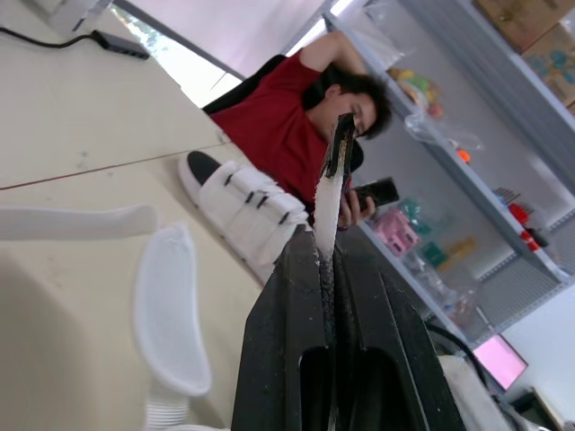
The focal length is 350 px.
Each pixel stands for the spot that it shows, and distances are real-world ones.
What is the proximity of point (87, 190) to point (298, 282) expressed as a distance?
0.775 feet

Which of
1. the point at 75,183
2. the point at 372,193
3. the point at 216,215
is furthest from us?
the point at 372,193

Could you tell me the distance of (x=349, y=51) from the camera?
110.7cm

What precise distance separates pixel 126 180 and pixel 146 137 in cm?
10.2

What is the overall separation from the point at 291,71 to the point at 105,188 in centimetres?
92.4

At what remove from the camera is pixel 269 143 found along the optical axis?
2.983 ft

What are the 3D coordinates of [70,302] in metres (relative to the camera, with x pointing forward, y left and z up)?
(0.185, 0.115, -0.046)

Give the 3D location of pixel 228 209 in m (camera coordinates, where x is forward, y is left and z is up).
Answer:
(0.345, 0.059, 0.005)

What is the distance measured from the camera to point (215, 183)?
349mm

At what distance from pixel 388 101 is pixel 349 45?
0.222 m

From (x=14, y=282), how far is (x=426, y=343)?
192mm

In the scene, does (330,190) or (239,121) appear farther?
(239,121)

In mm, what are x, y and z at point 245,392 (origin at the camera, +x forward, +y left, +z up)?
(56, 7, -28)

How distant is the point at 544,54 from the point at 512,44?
115mm

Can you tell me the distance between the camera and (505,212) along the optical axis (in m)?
1.286

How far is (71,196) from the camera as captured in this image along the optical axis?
0.236m

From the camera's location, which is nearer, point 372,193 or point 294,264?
point 294,264

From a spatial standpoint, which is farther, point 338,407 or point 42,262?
point 42,262

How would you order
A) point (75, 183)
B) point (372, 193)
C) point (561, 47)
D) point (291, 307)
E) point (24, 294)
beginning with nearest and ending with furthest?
1. point (291, 307)
2. point (24, 294)
3. point (75, 183)
4. point (372, 193)
5. point (561, 47)

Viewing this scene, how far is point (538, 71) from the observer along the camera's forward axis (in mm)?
1172

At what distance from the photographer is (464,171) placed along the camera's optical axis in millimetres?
1284

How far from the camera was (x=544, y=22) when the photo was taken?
43.97 inches

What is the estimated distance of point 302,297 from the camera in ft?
0.217
